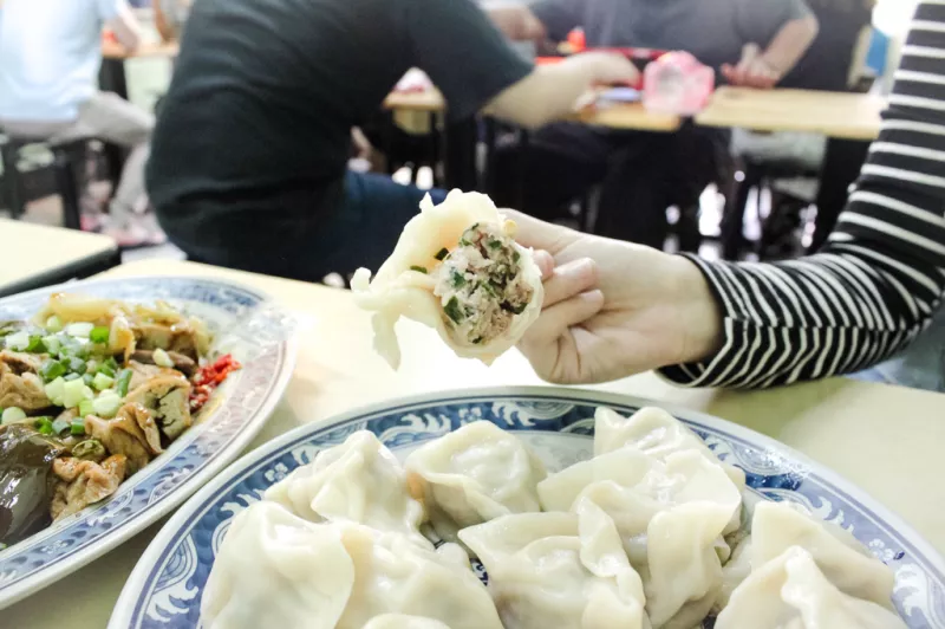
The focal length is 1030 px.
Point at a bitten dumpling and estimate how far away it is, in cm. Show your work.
Position in the image: (455, 280)
Edges: (356, 299), (535, 266)
Apparent size = sqrt((535 - 356)**2 + (299 - 266)**2) = 182 px
Physical size ~ 7.0 cm
Depth = focal length * physical size / apparent size = 1030 * 7.0 / 182 = 39.6 cm
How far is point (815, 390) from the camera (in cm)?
43.2
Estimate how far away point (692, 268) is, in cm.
43.8
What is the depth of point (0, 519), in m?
0.366
